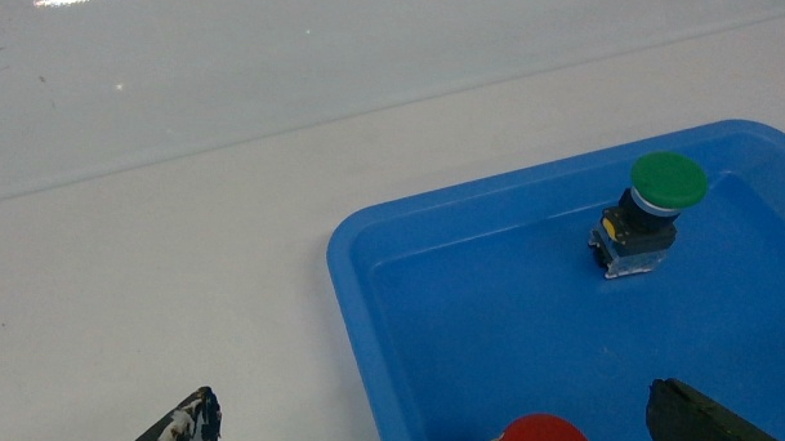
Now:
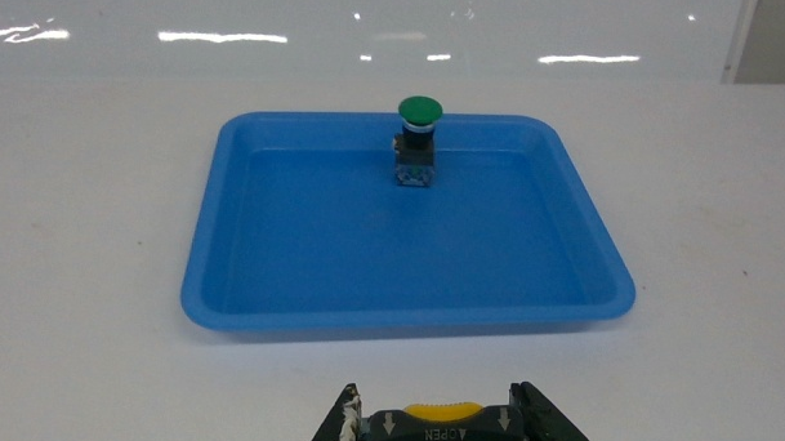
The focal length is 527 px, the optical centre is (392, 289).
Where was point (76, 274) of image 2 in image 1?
hidden
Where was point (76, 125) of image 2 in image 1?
[84, 181]
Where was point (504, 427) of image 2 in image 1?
on the gripper
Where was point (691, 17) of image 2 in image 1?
out of view
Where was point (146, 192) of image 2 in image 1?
[226, 263]
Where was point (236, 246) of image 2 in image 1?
[387, 320]
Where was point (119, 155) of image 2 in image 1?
[162, 214]
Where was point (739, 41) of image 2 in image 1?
out of view
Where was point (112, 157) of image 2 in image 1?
[155, 220]
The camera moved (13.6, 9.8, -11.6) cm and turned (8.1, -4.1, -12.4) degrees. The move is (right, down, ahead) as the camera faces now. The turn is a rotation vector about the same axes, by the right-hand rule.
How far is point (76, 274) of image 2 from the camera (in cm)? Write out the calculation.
In image 1: hidden, so can't triangulate
Depth ≈ 40.0 cm
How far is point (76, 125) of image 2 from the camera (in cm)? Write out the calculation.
In image 1: (84, 181)
Lens distortion: small
Corrected for the turn = (84, 181) rotated by (-8.1, 4.1, 12.4) degrees = (160, 203)
Parallax in x = 160 - 76 = 84 px
Pixels from centre = 160 - 392 = -232 px
Depth = (focal length · move right - pixels from centre · move ahead) / parallax = (527 · 13.6 - (-232) · (-11.6)) / 84 = (7167.2 - 2691.2) / 84 = 4476 / 84 = 53.3 cm
